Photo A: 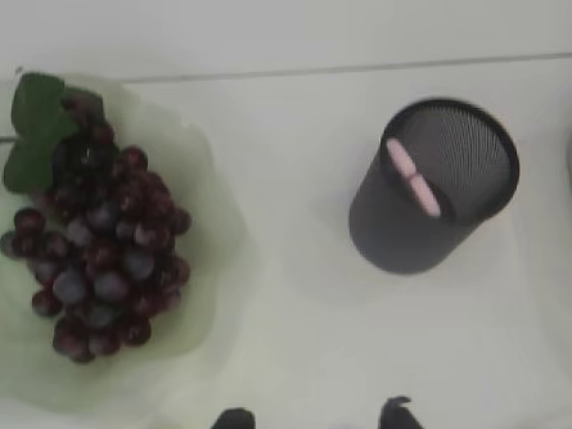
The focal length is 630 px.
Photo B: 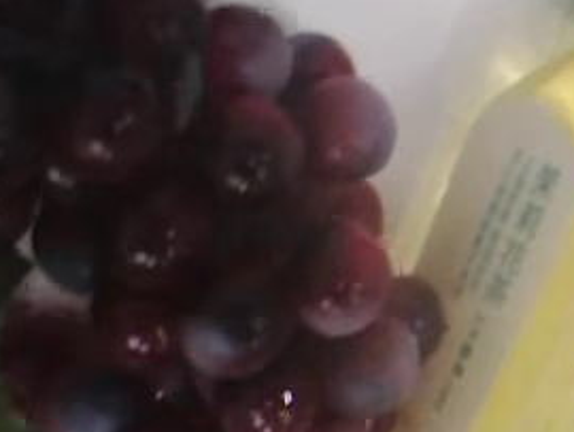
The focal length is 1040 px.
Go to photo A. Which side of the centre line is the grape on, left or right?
left

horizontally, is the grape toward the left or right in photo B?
right

